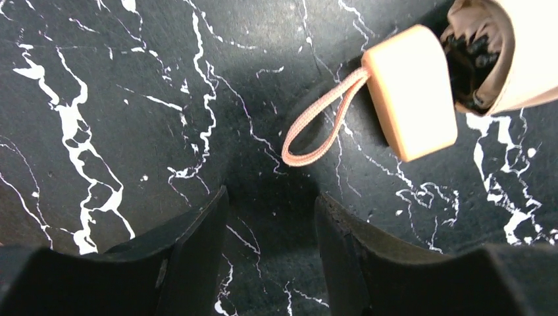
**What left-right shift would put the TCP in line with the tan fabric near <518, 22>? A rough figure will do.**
right by 0.07 metres

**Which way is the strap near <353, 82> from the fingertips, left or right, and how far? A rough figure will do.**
right by 0.03 metres

